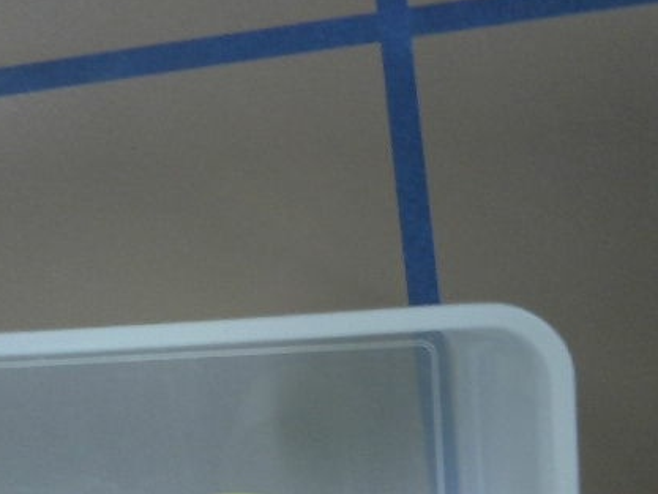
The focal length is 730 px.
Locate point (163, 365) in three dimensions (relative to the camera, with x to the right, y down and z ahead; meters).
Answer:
(-0.054, 0.039, 0.237)

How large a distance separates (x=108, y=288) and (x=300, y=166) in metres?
0.07

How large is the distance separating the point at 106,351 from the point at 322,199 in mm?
112

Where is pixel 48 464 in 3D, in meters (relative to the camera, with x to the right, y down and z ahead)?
(-0.093, 0.072, 0.238)

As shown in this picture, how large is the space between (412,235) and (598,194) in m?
0.06

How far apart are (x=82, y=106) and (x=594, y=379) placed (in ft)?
0.61

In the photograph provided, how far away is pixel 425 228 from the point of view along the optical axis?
23.6 cm

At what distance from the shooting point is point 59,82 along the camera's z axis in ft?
0.80

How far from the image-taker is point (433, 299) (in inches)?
9.24

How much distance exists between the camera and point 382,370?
233mm

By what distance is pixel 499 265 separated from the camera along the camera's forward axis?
234mm

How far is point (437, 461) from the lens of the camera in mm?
231

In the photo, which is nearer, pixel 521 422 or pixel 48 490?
pixel 521 422

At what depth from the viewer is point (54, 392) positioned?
239 millimetres

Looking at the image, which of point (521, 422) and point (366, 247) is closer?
point (521, 422)

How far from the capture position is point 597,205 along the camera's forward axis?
0.764 feet

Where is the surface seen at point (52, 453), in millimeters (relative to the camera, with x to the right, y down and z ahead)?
(-91, 68, 239)

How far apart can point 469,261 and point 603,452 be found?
72 mm

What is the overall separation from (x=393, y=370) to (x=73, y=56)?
148mm

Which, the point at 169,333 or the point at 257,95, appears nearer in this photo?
the point at 169,333

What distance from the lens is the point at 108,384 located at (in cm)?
23.8
